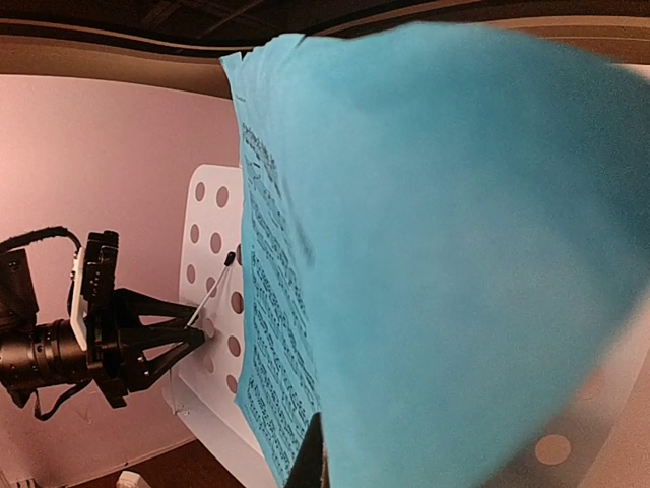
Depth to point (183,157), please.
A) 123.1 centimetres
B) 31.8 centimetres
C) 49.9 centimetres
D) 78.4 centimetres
D) 78.4 centimetres
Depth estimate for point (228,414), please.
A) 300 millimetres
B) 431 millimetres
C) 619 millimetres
A) 300 millimetres
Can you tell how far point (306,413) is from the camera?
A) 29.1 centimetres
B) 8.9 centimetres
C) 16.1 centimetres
C) 16.1 centimetres
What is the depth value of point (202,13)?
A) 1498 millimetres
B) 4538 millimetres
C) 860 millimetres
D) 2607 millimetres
D) 2607 millimetres
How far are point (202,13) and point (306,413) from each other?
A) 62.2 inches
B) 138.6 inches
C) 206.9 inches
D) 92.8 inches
B) 138.6 inches
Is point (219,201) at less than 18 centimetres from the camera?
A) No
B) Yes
A) No
